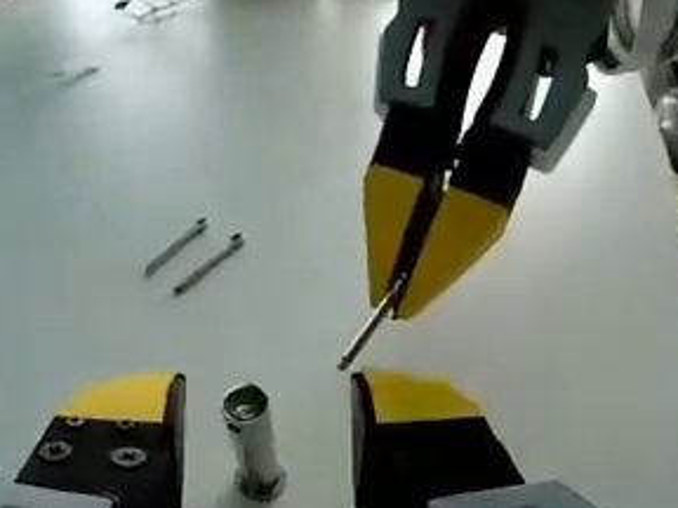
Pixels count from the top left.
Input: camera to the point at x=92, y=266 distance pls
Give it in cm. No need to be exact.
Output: 26 cm.
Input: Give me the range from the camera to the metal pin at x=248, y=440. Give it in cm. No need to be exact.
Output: 14 cm.
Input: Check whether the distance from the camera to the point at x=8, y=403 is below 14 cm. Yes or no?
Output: No.
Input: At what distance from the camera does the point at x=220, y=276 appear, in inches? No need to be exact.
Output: 10 in.
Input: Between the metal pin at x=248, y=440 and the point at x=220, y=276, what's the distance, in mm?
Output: 131 mm.
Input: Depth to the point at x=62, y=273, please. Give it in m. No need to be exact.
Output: 0.25 m.
